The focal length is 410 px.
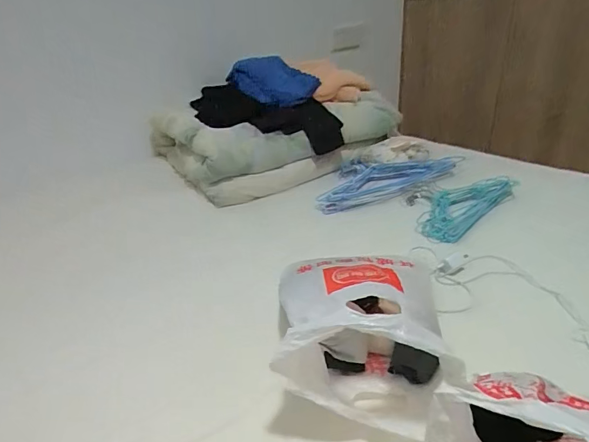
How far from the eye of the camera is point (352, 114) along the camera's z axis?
1.26 meters

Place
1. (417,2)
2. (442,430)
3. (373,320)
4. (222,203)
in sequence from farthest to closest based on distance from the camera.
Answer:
1. (417,2)
2. (222,203)
3. (373,320)
4. (442,430)

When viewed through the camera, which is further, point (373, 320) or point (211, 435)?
point (211, 435)

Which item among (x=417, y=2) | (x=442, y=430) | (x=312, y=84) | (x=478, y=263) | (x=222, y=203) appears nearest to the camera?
(x=442, y=430)

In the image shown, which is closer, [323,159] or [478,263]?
[478,263]

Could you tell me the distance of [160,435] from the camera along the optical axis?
512 mm

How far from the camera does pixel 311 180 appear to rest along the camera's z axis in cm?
119.6

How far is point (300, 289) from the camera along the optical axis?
628 millimetres

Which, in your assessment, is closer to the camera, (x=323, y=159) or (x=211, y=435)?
(x=211, y=435)

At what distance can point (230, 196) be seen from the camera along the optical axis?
1105 millimetres

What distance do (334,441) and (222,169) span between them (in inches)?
29.86

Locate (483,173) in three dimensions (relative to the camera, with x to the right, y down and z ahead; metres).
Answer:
(0.504, -0.125, 1.127)

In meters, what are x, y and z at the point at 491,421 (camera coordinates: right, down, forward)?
(0.236, 0.241, 0.477)

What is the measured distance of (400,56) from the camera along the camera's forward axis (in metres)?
2.19

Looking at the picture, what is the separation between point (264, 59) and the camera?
1.28 meters

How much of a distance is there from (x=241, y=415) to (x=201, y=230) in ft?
1.87

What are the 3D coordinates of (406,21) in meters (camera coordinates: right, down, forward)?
(0.511, -0.909, 1.994)

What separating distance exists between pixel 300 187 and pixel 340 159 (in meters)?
0.15

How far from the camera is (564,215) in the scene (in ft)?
3.15

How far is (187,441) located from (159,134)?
99.2cm

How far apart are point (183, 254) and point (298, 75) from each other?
0.66m

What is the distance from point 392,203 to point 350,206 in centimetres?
10.6

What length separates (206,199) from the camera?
1.10 metres
